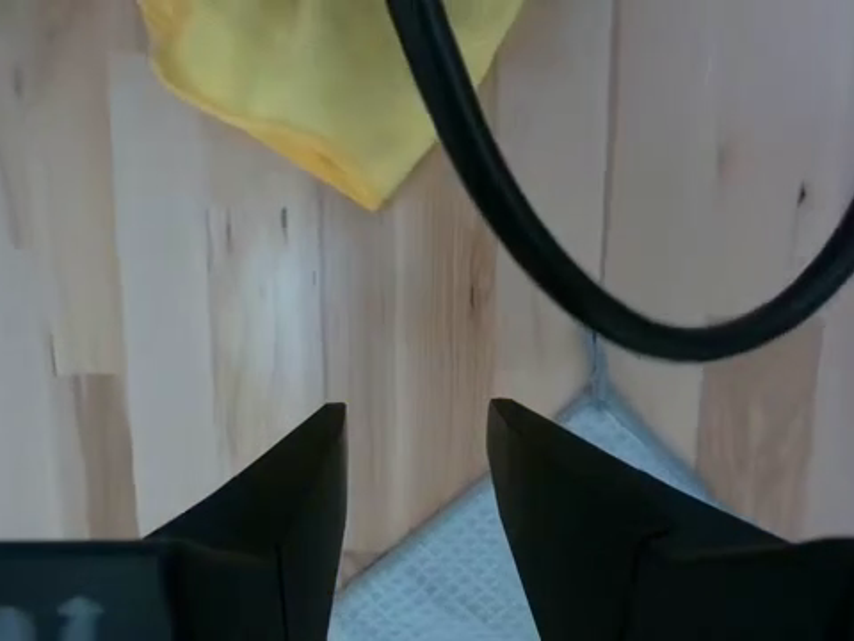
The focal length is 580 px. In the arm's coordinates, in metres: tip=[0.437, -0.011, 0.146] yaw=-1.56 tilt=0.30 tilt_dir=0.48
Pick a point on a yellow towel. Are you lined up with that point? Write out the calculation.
Yellow towel: pixel (290, 64)
Spot straight below the gripper: (431, 340)
Error right in the image ≈ -0.058 m
Error up in the image ≈ 0.115 m
Image right, in the arm's axes = (cos(yaw), sin(yaw)) = (cos(-1.56), sin(-1.56)) = (0.011, -1.000)
Image up, in the arm's axes = (-sin(yaw), cos(yaw)) = (1.000, 0.011)
Move = error right × image right + error up × image up = -0.058 × (0.011, -1.000) + 0.115 × (1.000, 0.011) = (0.114, 0.059) m
New position = tip + move = (0.437, -0.011) + (0.114, 0.059) = (0.551, 0.048) m
Length of the move = √(0.114² + 0.059²) = 0.128 m
Lined up (within 0.02 m)? 0.128 ≥ 0.02, so no
